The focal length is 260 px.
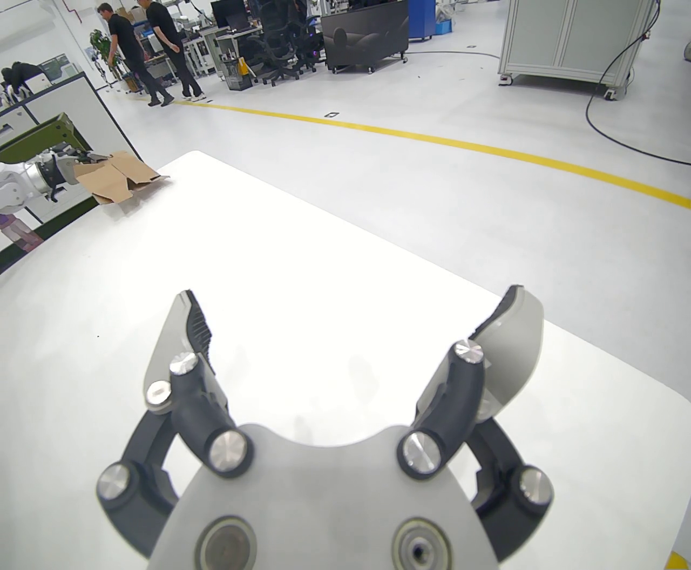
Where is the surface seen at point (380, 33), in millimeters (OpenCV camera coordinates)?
(506, -2793, 2834)

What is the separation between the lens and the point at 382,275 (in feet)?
1.021

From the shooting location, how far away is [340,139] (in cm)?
209.6

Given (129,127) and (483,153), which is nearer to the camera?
(483,153)

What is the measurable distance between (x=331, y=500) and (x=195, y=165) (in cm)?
75.9

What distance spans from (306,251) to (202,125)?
3.473 m

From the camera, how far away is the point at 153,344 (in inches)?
12.48

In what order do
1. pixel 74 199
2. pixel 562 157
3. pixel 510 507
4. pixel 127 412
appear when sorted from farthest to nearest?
pixel 562 157 → pixel 74 199 → pixel 127 412 → pixel 510 507

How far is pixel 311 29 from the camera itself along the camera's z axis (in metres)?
3.327

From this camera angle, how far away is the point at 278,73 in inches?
139.93

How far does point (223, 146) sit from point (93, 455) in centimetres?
275.3

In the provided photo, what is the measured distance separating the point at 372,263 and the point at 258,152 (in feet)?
7.415

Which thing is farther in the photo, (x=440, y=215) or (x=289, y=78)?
(x=289, y=78)

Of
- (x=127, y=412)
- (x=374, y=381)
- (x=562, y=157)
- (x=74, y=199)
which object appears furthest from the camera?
(x=562, y=157)

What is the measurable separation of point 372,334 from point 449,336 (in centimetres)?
7.6

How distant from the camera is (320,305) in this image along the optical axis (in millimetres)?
302

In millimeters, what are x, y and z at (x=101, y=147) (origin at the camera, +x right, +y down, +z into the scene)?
(-1235, -651, 1257)

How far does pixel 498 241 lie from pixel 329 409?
1174 millimetres

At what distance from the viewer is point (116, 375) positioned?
11.69 inches

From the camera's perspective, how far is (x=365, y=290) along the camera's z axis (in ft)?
0.997

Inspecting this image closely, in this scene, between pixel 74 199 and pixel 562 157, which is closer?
pixel 74 199

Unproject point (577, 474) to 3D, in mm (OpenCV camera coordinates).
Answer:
(175, 148, 162)

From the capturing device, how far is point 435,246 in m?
1.165
